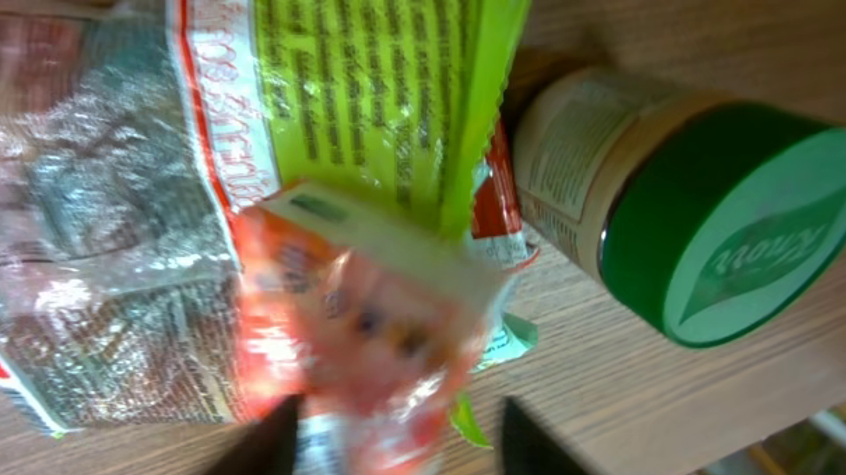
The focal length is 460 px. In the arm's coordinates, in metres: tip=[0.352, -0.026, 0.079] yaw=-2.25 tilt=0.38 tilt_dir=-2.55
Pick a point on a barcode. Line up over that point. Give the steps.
Barcode: at (14, 393)
Going straight down, the gripper lands at: (398, 416)
Gap right in the image: about -0.092 m
Gap up in the image: about -0.020 m (as if seen from straight overhead; perspective puts the point's pixel above the landing spot)
Image right, in the arm's axes = (cos(yaw), sin(yaw)) = (cos(-2.25), sin(-2.25)) = (-0.628, -0.778)
Image up, in the arm's axes = (-sin(yaw), cos(yaw)) = (0.778, -0.628)
Move = gap right * image right + gap up * image up = -0.092 * (-0.628, -0.778) + (-0.020) * (0.778, -0.628) = (0.042, 0.084) m
Goal = tip + move = (0.352, -0.026) + (0.042, 0.084) = (0.394, 0.058) m
Distance to move = sqrt(0.042^2 + 0.084^2) = 0.094 m
Lined up to begin with (within 0.02 m)? 0.094 >= 0.02, so no
